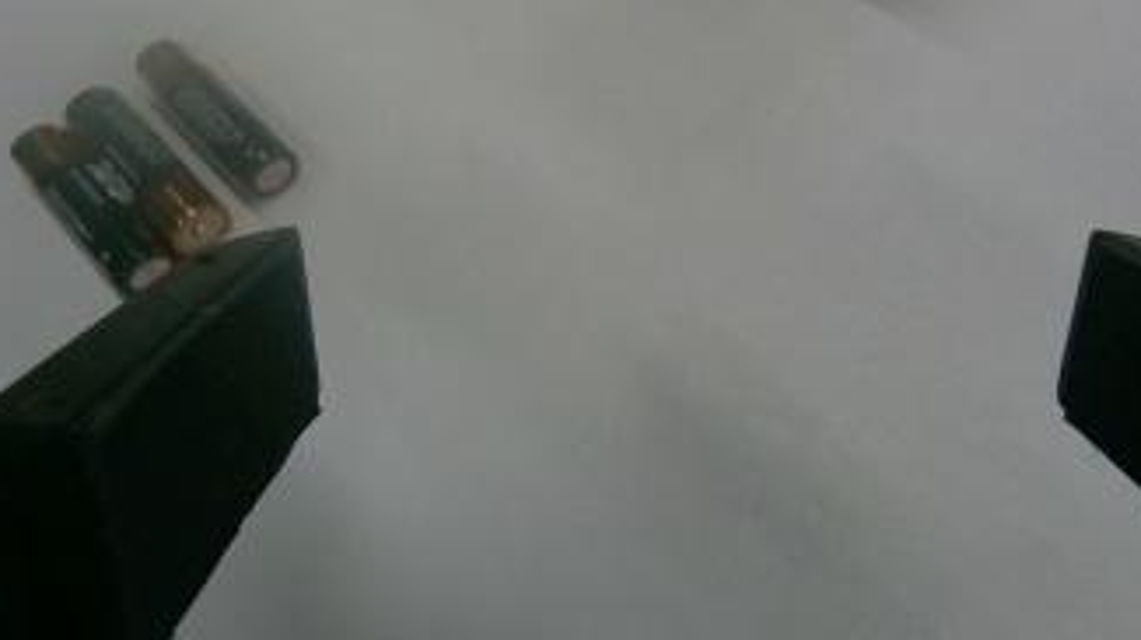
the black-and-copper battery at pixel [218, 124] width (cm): 1.6
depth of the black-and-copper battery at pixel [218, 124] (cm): 18.6
